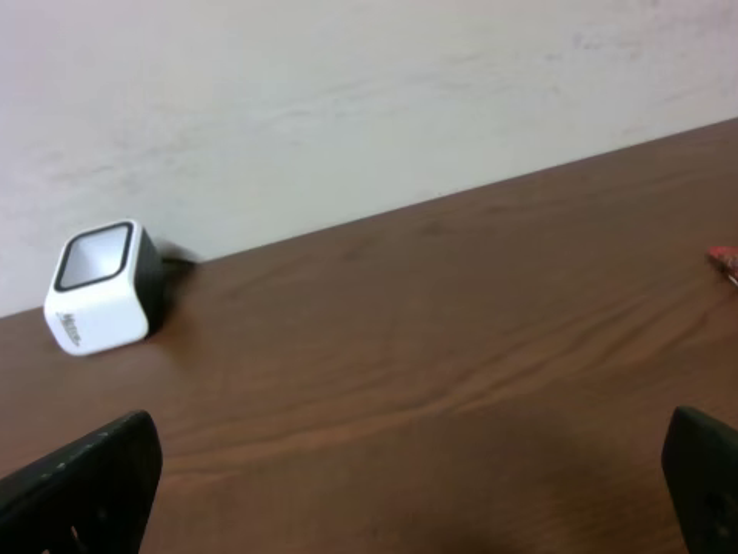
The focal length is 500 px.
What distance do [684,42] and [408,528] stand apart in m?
0.606

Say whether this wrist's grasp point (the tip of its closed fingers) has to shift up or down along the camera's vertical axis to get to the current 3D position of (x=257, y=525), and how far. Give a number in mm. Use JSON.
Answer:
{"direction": "down", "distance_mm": 106}

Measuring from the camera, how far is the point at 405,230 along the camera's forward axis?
55.8 centimetres

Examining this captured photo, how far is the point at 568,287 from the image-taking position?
0.395m

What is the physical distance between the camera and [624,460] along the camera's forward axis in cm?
25.5

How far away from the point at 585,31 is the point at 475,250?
28.6 centimetres

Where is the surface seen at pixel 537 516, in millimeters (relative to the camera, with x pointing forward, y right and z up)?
(245, 85, -120)

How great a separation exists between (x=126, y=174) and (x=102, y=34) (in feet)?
0.459

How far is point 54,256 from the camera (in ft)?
1.992

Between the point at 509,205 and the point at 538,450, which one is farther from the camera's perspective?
the point at 509,205

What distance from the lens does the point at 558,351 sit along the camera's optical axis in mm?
337

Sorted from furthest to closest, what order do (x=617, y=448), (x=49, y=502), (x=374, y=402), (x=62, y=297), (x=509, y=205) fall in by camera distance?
1. (x=509, y=205)
2. (x=62, y=297)
3. (x=374, y=402)
4. (x=617, y=448)
5. (x=49, y=502)

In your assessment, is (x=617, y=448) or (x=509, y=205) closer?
(x=617, y=448)

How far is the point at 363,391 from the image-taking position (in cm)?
35.5

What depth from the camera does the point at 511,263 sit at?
1.462ft

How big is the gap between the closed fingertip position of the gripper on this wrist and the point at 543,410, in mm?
232

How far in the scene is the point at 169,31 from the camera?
505 mm

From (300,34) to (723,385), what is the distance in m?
0.479

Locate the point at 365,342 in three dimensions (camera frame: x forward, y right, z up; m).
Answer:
(0.404, -0.002, -0.053)

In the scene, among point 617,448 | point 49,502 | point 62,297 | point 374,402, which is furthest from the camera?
point 62,297

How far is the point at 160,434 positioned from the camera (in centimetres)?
37.4

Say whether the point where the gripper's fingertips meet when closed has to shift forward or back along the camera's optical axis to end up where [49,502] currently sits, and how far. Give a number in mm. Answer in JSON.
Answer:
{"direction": "back", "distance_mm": 25}

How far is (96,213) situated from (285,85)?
0.857 feet

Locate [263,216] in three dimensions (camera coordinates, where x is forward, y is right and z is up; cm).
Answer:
(60.2, -12.3, 7.2)

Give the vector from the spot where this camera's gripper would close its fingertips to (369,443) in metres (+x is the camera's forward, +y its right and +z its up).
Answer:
(0.220, -0.006, -0.070)

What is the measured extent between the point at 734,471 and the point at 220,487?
303 mm

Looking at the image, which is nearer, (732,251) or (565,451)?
(565,451)
